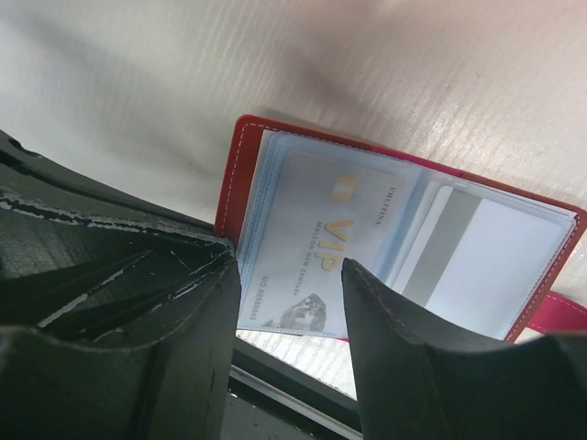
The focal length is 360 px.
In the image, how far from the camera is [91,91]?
0.571ft

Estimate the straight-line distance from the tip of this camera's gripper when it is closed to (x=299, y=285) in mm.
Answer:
19

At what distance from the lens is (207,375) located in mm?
91

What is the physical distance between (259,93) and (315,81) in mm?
26

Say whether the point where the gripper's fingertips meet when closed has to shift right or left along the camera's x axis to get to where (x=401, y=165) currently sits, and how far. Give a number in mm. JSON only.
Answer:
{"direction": "right", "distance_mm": 46}

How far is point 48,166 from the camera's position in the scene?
11.2cm

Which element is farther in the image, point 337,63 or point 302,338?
point 302,338

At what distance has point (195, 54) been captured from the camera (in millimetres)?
160

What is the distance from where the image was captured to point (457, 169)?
15.8 centimetres

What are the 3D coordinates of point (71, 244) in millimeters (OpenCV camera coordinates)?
(-69, 6, 109)

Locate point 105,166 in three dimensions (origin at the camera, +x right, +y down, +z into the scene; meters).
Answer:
(-0.099, -0.031, 0.187)

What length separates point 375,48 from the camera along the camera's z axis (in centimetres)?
14.8

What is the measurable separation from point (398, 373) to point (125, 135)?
16.9cm

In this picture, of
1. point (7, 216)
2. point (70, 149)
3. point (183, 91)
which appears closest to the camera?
point (7, 216)

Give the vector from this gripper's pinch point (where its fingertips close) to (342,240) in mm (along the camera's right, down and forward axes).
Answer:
(23, -11, 10)

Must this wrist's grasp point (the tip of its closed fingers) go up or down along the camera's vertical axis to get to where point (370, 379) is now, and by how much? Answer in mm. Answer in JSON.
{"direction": "down", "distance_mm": 24}

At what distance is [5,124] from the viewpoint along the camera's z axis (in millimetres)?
189

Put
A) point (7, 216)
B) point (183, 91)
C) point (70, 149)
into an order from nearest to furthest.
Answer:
point (7, 216), point (183, 91), point (70, 149)

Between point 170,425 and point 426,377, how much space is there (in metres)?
0.050

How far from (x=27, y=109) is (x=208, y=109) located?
0.100 metres

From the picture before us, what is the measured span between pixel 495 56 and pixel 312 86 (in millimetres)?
74

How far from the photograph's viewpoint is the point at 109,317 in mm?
116

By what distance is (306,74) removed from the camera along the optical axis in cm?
15.5

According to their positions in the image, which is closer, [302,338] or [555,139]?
[555,139]

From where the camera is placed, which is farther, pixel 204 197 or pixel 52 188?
pixel 204 197

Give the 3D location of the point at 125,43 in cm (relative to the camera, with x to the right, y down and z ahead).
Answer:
(-7.8, -8.4, 16.4)

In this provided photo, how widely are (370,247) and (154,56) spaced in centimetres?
13.2
